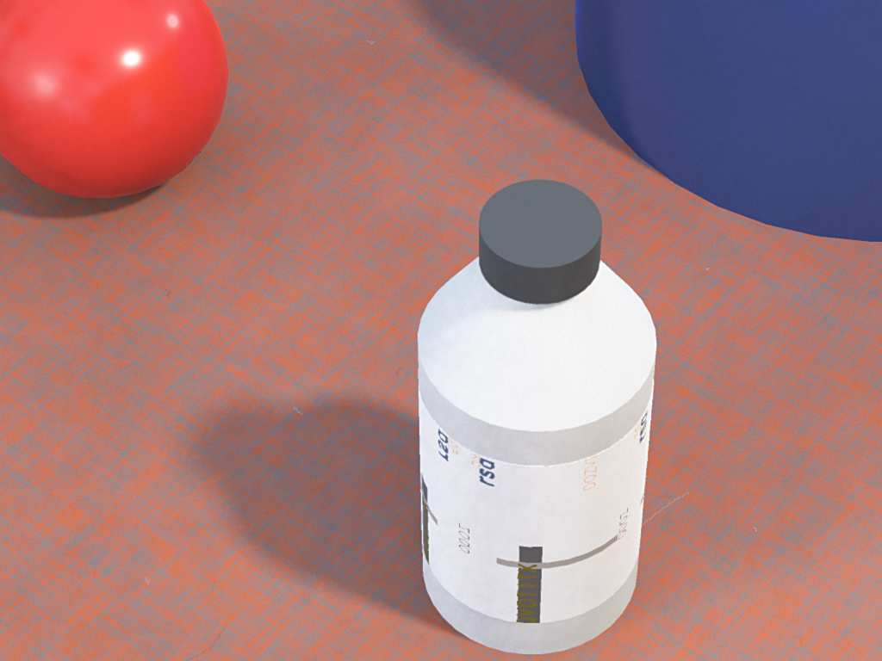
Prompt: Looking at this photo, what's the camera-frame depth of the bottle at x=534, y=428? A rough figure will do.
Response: 62 centimetres

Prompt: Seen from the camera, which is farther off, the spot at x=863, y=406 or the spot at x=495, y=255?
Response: the spot at x=863, y=406

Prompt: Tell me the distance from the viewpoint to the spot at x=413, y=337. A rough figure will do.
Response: 77 centimetres

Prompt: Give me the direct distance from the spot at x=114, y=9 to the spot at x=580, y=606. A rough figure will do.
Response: 24 centimetres

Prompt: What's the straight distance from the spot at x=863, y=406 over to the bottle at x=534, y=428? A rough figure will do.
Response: 17 centimetres

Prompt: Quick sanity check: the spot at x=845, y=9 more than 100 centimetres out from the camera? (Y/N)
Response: N

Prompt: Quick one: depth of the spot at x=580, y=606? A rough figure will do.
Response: 68 centimetres

